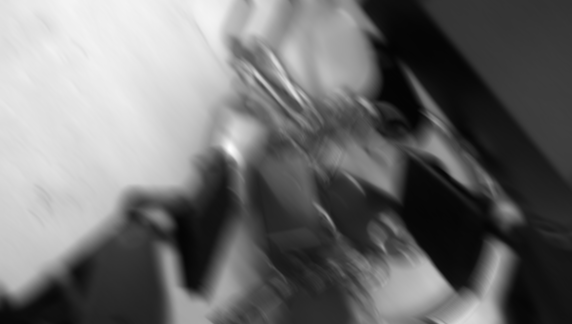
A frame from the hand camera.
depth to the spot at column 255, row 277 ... 0.113 m
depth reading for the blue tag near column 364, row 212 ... 0.106 m
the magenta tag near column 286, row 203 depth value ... 0.100 m
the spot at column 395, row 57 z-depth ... 0.112 m
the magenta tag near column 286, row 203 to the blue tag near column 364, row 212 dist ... 0.029 m
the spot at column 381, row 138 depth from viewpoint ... 0.115 m
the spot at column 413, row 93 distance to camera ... 0.108 m
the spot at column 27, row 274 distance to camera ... 0.116 m
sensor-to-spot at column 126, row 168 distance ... 0.118 m
